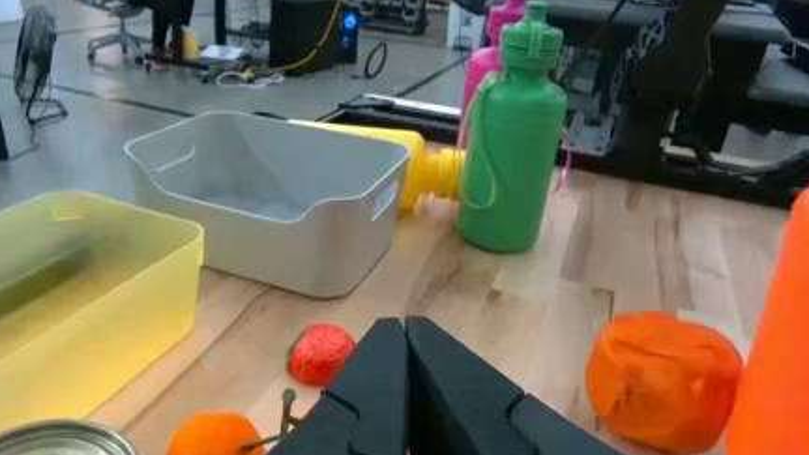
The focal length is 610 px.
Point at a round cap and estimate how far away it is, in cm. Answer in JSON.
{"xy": [529, 47], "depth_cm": 44.4}
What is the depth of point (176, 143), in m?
0.508
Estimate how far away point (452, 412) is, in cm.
7.1
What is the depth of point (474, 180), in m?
0.492
